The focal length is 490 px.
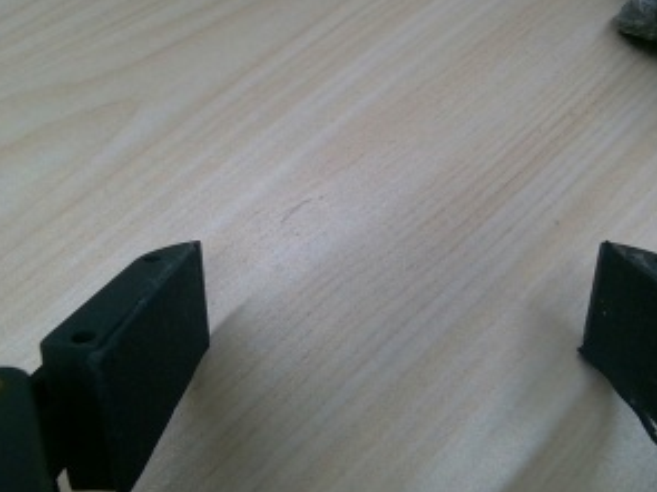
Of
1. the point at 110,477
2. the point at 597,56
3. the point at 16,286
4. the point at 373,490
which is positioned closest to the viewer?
the point at 110,477

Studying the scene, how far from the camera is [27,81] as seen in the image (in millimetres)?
146

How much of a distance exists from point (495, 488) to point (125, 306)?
74 mm

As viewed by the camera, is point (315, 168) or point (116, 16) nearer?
point (315, 168)

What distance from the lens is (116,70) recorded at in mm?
147

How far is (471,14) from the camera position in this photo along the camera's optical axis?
0.492ft

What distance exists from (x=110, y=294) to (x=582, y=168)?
0.369ft

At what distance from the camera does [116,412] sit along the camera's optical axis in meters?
0.065

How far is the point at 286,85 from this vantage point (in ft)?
0.459

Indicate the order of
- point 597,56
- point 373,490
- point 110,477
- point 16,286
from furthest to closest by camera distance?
point 597,56 > point 16,286 > point 373,490 > point 110,477

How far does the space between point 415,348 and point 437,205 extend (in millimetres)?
37

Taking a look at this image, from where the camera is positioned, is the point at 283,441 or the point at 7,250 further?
the point at 7,250

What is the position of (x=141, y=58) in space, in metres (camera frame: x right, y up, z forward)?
(-0.056, 0.056, 0.148)

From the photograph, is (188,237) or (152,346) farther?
(188,237)

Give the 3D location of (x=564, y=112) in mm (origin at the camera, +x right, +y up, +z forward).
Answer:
(65, 37, 130)

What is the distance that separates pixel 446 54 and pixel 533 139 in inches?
1.51

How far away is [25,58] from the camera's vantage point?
0.151 metres

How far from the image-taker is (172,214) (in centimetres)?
12.2

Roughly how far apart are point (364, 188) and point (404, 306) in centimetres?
3.3

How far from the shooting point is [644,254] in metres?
0.079

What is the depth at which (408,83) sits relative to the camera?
138 millimetres

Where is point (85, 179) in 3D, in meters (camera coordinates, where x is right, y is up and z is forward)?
(-0.063, 0.017, 0.128)

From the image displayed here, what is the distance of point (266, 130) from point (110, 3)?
3.09 inches
